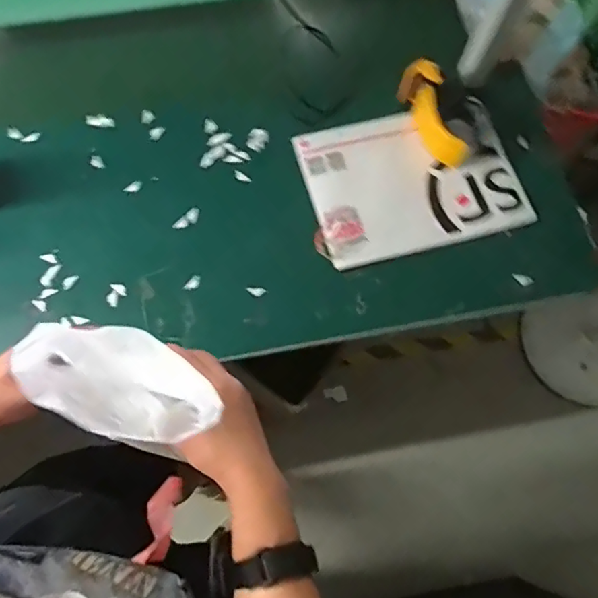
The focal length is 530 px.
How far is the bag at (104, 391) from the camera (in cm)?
42.6
